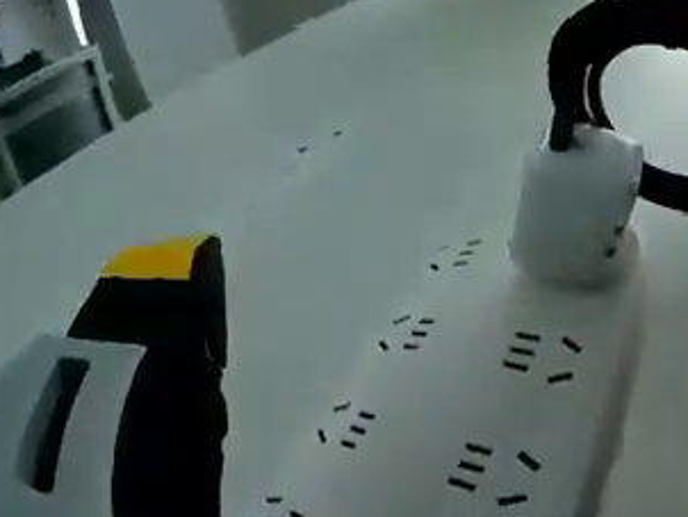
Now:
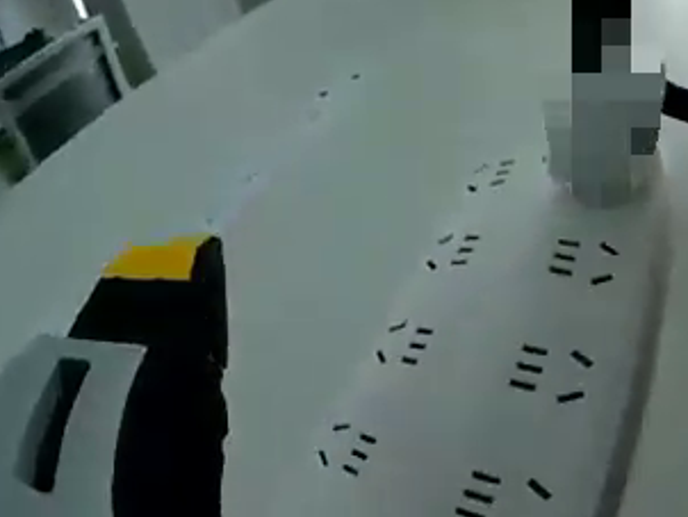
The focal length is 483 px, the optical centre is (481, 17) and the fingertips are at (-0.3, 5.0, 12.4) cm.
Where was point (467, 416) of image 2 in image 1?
[402, 509]
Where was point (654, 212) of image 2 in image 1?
[627, 299]
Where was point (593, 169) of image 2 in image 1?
[561, 253]
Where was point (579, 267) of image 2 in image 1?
[537, 363]
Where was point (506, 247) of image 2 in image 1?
[462, 335]
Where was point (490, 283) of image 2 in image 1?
[441, 373]
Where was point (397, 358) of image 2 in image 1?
[336, 440]
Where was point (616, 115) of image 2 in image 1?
[587, 197]
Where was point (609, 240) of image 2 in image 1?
[572, 334]
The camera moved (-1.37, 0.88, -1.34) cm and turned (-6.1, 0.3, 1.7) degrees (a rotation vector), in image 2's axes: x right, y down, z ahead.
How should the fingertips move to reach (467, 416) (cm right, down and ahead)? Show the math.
In image 1: (402, 509)
Lens distortion: too large to triangulate
Depth ≈ 10.3 cm
Right of the camera ≈ -0.4 cm
Down from the camera ≈ 11.4 cm
Offset = (right, down, depth) − fingertips = (-0.4, 11.4, 10.3) − (-0.3, 5.0, 12.4) = (-0.1, 6.4, -2.1) cm
Is that point where the fingertips would close? no
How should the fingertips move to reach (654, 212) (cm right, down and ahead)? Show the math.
In image 1: (627, 299)
Lens distortion: too large to triangulate
Depth ≈ 17.1 cm
Right of the camera ≈ 6.9 cm
Down from the camera ≈ 7.7 cm
Offset = (right, down, depth) − fingertips = (6.9, 7.7, 17.1) − (-0.3, 5.0, 12.4) = (7.2, 2.7, 4.7) cm
Is that point where the fingertips would close? no
